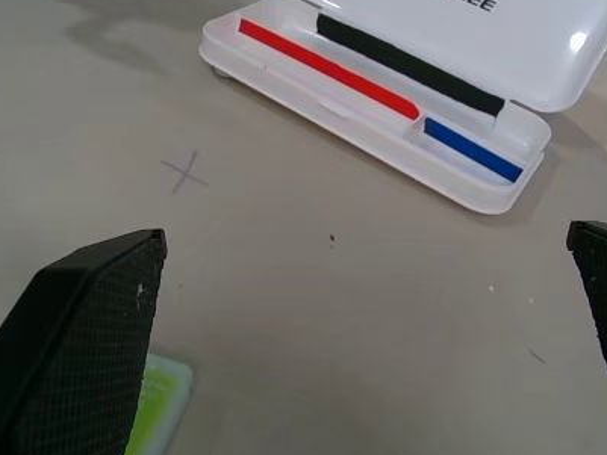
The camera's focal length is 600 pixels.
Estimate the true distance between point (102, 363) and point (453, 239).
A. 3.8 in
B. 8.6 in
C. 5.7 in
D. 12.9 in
B. 8.6 in

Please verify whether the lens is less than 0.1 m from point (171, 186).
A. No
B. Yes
A. No

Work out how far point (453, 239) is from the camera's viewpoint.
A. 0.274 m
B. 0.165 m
A. 0.274 m

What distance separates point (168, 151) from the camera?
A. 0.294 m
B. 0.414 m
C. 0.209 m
A. 0.294 m

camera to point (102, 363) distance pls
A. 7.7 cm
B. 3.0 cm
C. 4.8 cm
A. 7.7 cm

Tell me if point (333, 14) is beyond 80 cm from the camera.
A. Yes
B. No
B. No

